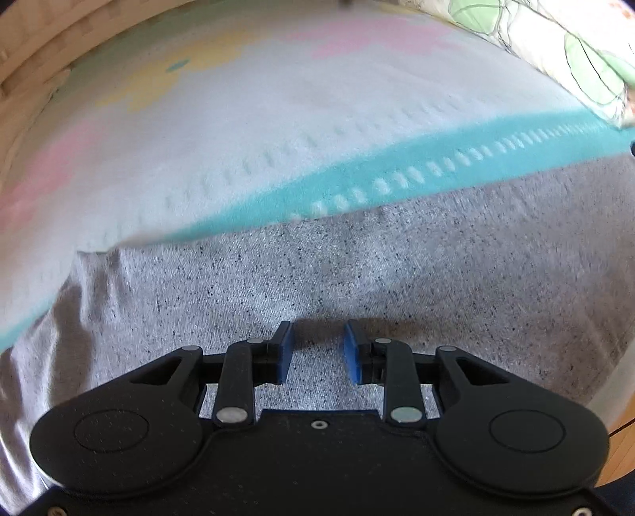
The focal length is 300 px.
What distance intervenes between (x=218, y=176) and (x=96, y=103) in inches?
17.26

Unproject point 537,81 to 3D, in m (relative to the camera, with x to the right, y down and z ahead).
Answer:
(0.301, -0.254, 0.279)

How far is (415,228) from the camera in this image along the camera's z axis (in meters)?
0.162

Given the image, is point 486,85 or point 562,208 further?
point 486,85

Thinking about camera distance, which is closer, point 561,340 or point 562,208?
point 561,340

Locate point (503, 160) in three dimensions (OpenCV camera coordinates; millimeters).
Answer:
(140, -79, 193)

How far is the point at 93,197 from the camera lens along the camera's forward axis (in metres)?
0.219

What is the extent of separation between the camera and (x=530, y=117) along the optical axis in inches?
8.96

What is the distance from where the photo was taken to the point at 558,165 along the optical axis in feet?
0.617

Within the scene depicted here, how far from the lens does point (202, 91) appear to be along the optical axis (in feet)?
0.991

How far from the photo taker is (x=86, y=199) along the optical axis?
0.720ft

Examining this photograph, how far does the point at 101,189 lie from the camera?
22.4 cm

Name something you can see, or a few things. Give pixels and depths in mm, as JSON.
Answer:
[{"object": "white blanket", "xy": [246, 119], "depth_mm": 245}, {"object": "grey speckled pants", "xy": [357, 269], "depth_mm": 152}]

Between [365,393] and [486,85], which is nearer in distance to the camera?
[365,393]

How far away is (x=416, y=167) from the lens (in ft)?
0.628

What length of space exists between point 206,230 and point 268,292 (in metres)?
0.070

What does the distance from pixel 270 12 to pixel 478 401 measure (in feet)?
2.549
